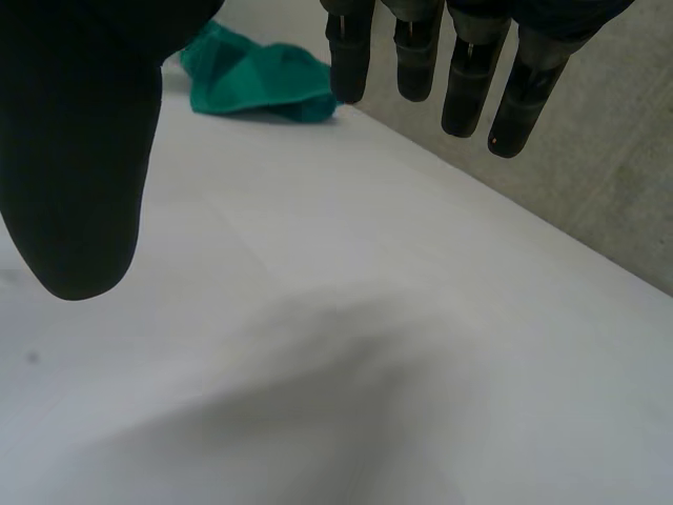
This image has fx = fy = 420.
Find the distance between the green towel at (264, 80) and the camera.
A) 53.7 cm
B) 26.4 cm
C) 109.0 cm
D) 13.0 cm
A
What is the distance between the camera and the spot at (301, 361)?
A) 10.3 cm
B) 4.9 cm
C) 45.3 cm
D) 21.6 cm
D
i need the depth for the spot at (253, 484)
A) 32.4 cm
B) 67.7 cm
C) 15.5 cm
C
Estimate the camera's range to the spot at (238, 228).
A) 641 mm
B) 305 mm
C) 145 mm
B
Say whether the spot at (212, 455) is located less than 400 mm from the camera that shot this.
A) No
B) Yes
B
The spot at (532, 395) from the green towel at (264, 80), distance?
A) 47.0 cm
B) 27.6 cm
A
